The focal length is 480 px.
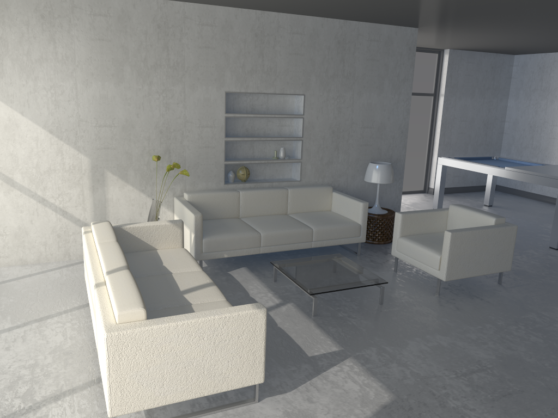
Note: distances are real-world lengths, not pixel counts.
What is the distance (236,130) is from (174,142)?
0.78 metres

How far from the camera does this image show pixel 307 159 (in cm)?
560

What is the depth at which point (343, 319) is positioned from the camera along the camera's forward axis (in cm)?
372

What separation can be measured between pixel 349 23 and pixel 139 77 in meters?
2.42

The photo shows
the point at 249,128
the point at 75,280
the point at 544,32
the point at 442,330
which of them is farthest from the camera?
the point at 544,32

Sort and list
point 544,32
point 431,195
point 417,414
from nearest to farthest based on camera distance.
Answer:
1. point 417,414
2. point 544,32
3. point 431,195

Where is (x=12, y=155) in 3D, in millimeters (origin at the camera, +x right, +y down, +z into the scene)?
(-2401, -483, 4350)

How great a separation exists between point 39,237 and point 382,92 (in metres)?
4.09

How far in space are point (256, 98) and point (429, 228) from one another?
2338 millimetres

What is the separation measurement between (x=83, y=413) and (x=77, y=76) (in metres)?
3.08

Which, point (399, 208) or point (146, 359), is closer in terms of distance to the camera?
point (146, 359)

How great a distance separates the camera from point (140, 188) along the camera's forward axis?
489cm

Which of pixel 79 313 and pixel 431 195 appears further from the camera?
pixel 431 195

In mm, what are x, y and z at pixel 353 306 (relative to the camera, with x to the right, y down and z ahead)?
(610, 797, 3961)

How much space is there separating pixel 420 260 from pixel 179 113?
2745 millimetres

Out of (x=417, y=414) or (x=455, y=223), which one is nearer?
(x=417, y=414)

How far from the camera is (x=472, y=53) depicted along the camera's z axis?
27.3 feet

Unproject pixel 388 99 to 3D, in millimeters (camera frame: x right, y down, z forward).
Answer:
(1329, -1329, 5879)

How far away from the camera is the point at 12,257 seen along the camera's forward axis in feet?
14.9

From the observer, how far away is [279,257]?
5.06 metres

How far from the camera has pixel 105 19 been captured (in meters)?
4.41

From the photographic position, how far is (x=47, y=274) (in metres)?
4.40

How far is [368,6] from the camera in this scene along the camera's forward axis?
453 centimetres
